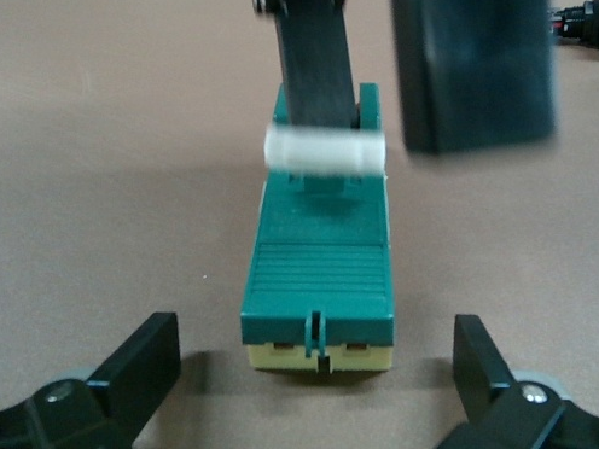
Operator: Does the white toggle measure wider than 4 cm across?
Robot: no
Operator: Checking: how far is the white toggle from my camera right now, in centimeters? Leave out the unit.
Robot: 15
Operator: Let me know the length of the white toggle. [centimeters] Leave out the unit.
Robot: 4
